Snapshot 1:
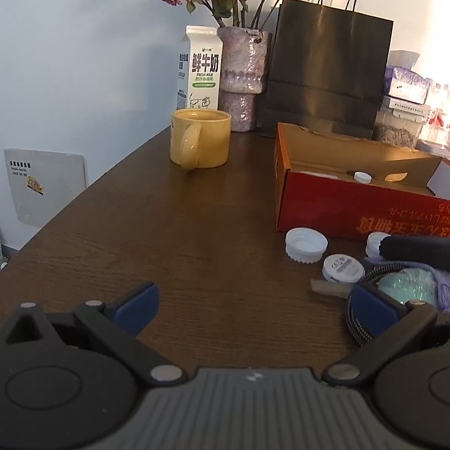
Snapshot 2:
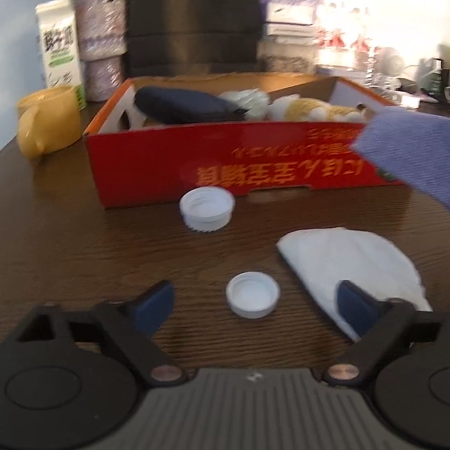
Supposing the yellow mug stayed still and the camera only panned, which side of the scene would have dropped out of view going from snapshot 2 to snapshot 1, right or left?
Right.
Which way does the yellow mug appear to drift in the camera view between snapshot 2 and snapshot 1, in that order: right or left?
Right.
